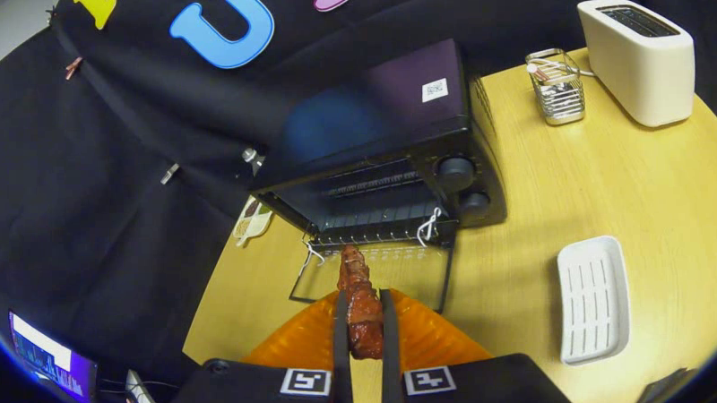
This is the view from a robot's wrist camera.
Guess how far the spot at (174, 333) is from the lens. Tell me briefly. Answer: The estimated depth of the spot at (174, 333) from the camera is 863 millimetres.
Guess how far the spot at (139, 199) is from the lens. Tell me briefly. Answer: The estimated depth of the spot at (139, 199) from the camera is 921 millimetres.
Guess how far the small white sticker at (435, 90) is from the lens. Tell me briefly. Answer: The estimated depth of the small white sticker at (435, 90) from the camera is 302 millimetres.
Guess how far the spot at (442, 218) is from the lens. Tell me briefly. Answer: The estimated depth of the spot at (442, 218) from the camera is 381 millimetres.
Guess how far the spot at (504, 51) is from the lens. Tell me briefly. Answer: The estimated depth of the spot at (504, 51) from the camera is 578 millimetres.
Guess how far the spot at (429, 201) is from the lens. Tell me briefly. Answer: The estimated depth of the spot at (429, 201) from the camera is 435 millimetres.
